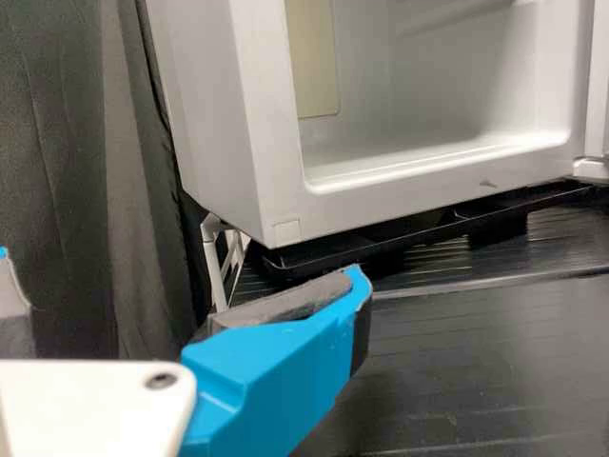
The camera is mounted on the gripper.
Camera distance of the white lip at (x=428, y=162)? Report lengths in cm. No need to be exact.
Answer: 33 cm
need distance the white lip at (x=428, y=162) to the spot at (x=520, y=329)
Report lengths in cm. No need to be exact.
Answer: 15 cm
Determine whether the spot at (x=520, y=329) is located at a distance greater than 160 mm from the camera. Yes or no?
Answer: yes
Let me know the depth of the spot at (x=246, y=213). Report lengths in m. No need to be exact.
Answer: 0.29 m
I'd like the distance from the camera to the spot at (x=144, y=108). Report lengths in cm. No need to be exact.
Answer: 70 cm
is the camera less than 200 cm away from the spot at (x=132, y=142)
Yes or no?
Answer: yes
